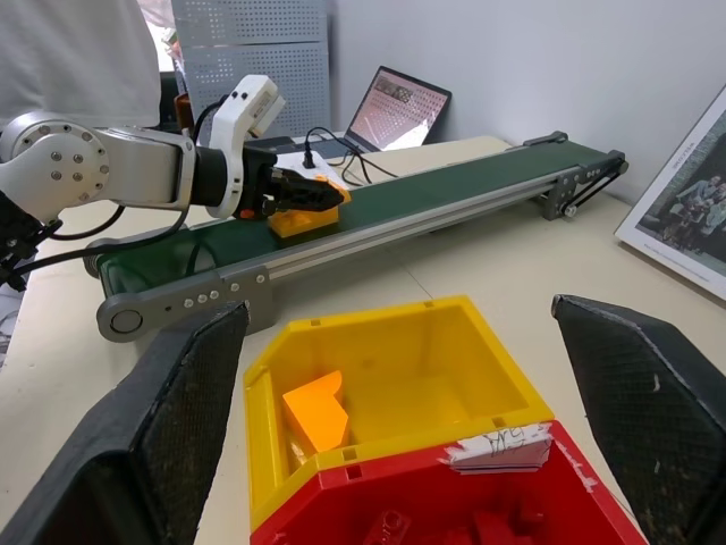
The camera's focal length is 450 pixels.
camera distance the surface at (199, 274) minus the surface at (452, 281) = -134mm
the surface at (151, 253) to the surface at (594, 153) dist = 613mm
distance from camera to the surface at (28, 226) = 289mm
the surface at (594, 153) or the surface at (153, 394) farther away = the surface at (594, 153)
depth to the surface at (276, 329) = 423mm
